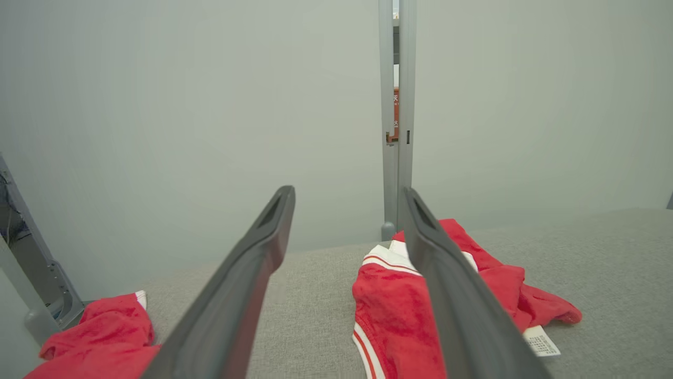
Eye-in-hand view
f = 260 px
Input: The spot at (250, 212) or the spot at (357, 61), farther from camera? Tell me briefly.
Output: The spot at (250, 212) is farther.
Input: Is it the spot at (600, 218) or the spot at (78, 62) that's closer to the camera? Tell me briefly.
Output: Pretty sure it's the spot at (600, 218).
Input: I need to know which is nearer the camera, the spot at (204, 86) or the spot at (369, 352). Tell me briefly.
Output: The spot at (369, 352) is in front.
Input: How far away from the viewer does the spot at (194, 106) sit in meters? No need to be exact. Tell me briefly.
Output: Somewhere near 0.59 m.
